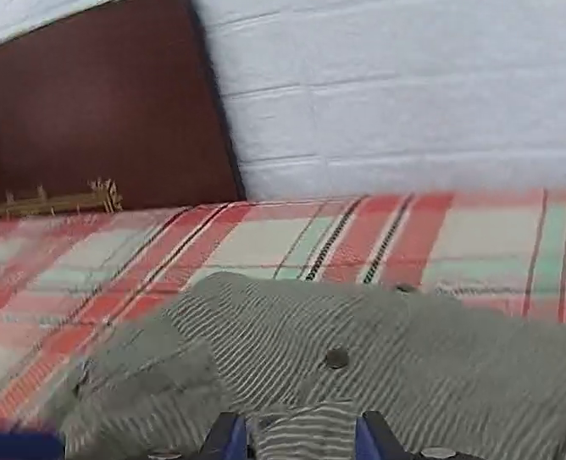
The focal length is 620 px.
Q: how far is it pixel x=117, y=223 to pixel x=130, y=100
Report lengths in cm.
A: That's roughly 14.3 cm.
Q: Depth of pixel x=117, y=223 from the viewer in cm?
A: The camera is 72.3 cm from pixel x=117, y=223.
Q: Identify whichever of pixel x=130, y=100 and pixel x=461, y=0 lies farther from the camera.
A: Pixel x=130, y=100, I'd say.
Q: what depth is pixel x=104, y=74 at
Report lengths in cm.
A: I'd say 70.2 cm.
